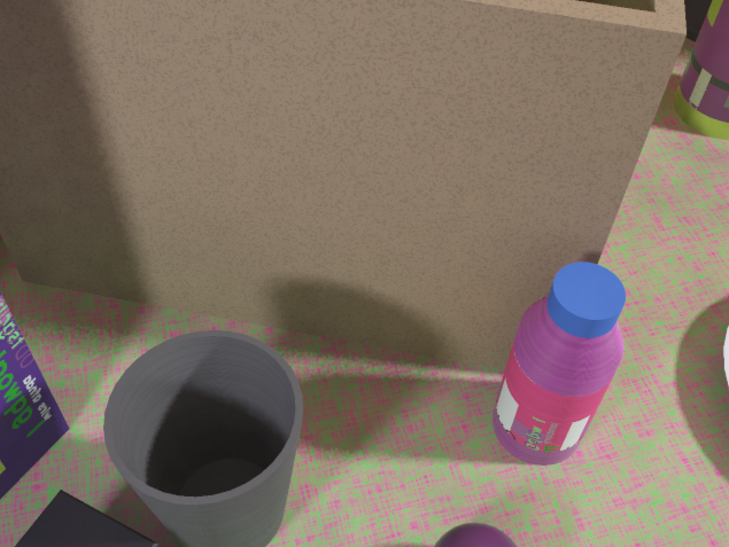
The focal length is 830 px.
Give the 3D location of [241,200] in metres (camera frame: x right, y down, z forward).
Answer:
(-0.056, -0.034, 0.385)

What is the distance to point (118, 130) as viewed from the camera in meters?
0.37

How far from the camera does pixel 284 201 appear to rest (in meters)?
0.38

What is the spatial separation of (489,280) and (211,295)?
0.15 meters

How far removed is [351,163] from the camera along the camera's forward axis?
35.2 centimetres

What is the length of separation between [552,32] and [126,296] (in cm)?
28.5

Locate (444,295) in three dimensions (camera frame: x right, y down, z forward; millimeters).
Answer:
(39, 11, 409)

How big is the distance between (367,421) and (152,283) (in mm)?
138

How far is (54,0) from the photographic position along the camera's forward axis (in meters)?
0.32

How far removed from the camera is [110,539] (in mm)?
337

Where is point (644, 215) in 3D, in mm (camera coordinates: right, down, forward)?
(178, -37, 523)

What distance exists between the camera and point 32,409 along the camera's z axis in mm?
386

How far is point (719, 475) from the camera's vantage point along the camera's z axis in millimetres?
414

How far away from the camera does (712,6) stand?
53.0 centimetres

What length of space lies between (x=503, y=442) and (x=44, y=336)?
0.25 meters

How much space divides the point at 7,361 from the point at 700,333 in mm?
358

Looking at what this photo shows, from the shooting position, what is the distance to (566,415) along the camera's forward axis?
37.5 centimetres
